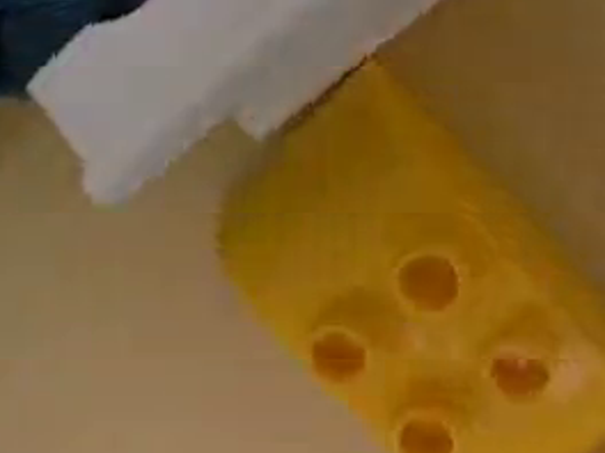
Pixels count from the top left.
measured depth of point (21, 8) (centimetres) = 9.7
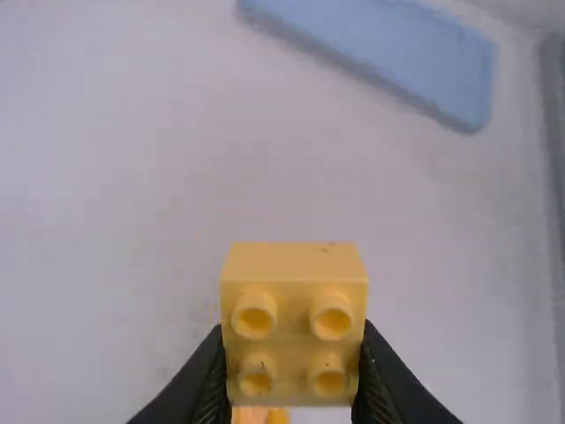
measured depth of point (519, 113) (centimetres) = 53.0
